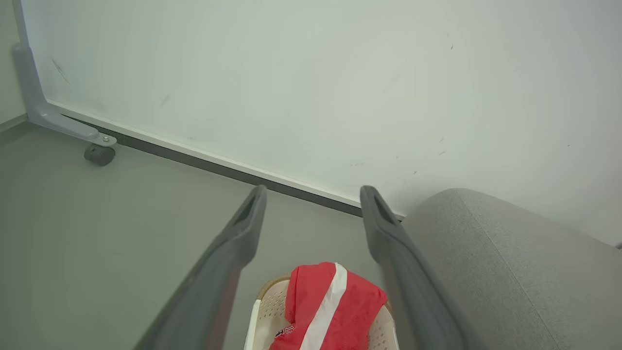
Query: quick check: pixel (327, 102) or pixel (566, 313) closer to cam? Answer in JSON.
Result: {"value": "pixel (566, 313)"}
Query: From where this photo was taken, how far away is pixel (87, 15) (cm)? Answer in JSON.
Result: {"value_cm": 47.9}
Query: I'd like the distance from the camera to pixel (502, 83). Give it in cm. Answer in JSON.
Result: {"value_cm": 58.9}
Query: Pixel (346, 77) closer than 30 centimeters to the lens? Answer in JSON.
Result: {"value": false}
